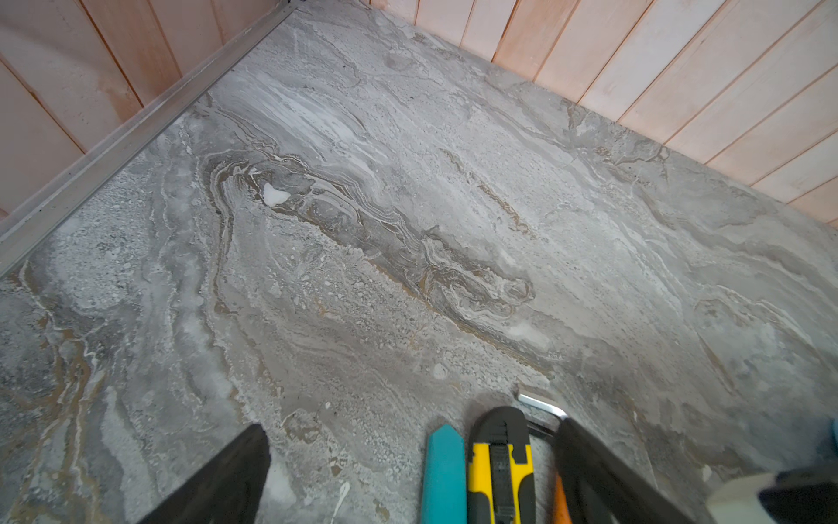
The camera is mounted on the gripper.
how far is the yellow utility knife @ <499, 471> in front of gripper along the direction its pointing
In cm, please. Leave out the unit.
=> 4.4
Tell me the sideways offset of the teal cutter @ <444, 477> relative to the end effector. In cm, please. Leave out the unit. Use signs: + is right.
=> 2.1
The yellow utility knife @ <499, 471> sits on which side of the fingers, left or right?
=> right
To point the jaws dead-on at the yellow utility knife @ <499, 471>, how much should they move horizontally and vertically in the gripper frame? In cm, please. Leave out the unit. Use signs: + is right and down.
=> 5.4, 9.2
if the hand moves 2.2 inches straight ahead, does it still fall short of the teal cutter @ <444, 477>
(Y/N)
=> N
